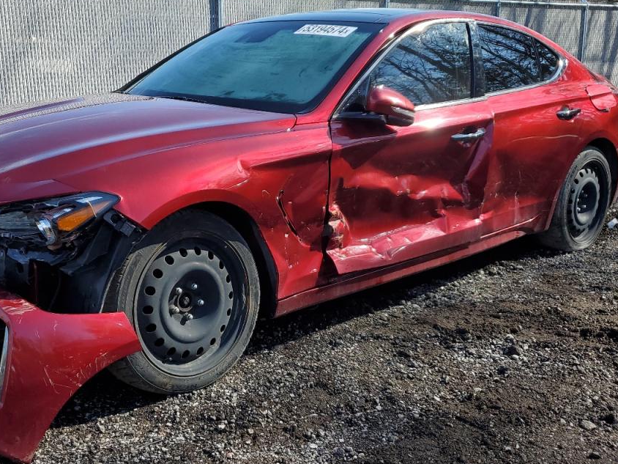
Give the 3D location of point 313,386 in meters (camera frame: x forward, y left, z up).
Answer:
(3.18, -0.01, -0.68)

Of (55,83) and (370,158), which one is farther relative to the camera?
(55,83)

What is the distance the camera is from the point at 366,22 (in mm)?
3972

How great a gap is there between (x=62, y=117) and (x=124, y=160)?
67 centimetres

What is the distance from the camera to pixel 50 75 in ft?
30.2

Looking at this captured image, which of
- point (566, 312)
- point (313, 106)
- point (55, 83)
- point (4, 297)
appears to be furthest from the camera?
point (55, 83)

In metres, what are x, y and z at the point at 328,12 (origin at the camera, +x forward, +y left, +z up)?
(4.36, -0.12, 1.34)

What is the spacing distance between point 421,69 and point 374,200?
90cm

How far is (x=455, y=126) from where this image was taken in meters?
3.97

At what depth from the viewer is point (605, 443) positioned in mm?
2827

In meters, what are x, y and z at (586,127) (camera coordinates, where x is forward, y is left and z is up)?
(4.99, -1.86, 0.71)

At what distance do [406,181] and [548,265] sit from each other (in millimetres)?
1772

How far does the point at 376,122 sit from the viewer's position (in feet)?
11.5

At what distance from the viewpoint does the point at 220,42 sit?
4301 mm

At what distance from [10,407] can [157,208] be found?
0.86 m

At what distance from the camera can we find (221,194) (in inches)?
114

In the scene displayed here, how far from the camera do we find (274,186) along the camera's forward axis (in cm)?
313

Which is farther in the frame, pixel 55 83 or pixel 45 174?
pixel 55 83

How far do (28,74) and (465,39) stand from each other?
660 centimetres

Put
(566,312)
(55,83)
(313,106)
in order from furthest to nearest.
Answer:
(55,83) > (566,312) > (313,106)

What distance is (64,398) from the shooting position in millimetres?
2469

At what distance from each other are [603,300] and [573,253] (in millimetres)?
966

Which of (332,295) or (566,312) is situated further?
(566,312)
